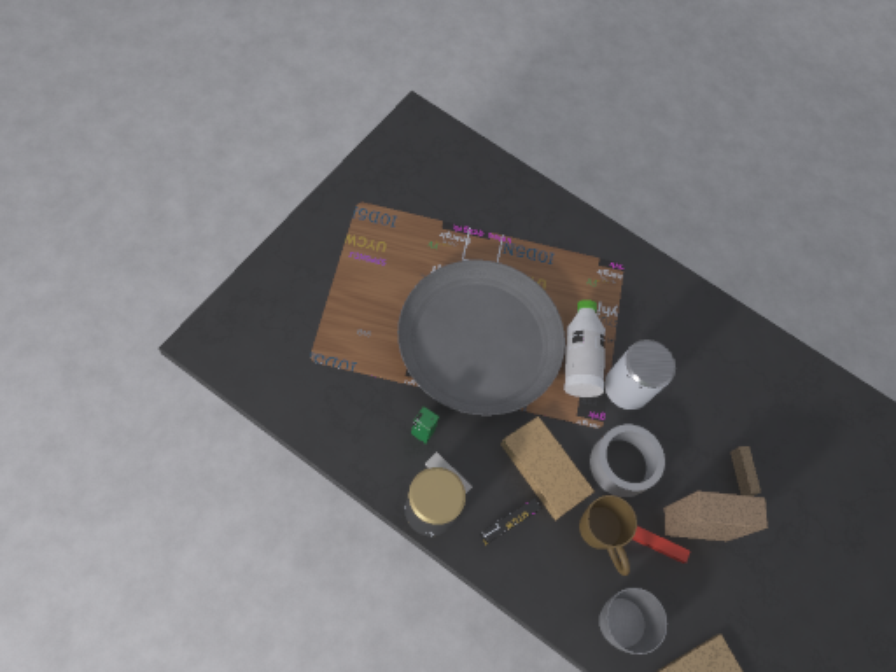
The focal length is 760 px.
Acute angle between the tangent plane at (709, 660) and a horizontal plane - 0°
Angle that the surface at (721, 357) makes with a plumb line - 90°
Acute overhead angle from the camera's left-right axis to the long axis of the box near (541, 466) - 55°
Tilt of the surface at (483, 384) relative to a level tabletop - 0°
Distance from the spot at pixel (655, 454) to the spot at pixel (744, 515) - 6.0 in
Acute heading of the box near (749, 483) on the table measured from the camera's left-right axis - 84°
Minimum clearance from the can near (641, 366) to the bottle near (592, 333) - 0.4 in
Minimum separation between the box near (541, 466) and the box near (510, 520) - 0.5 in
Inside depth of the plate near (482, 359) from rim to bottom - 1.0 in
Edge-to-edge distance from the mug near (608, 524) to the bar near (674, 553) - 0.4 in
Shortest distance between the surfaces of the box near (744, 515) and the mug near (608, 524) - 2.4 in
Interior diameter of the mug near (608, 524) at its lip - 2.6 in
